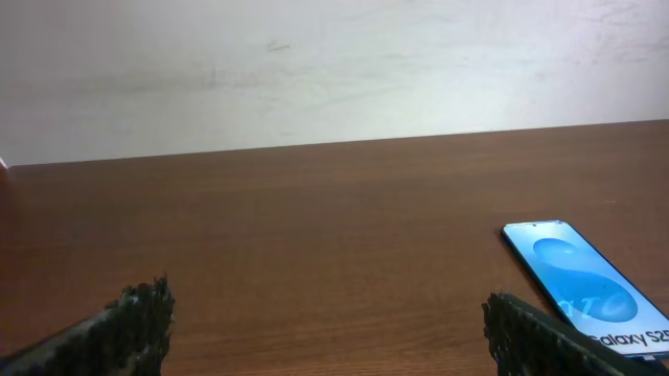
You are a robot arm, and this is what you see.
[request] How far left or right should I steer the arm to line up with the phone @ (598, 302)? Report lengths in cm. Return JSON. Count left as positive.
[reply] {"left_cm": -22.4}
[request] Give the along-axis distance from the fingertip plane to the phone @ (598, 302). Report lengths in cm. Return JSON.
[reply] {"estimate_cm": 14.4}
